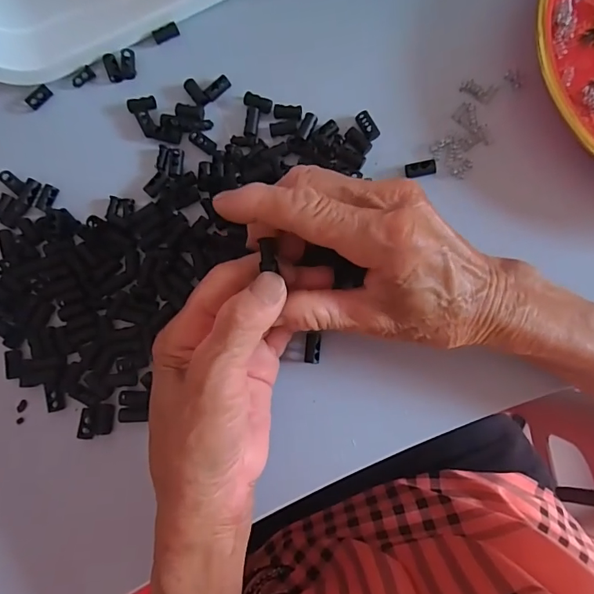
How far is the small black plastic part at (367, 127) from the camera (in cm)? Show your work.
Edges: (359, 113), (376, 139)
Physical size ≈ 2.0 cm
Size in the image = √((376 - 359)² + (139 - 113)²) = 31 px
Focal length ≈ 440 px
Distance = focal length × physical size / size in the image = 440 × 2.0 / 31 = 28.4 cm
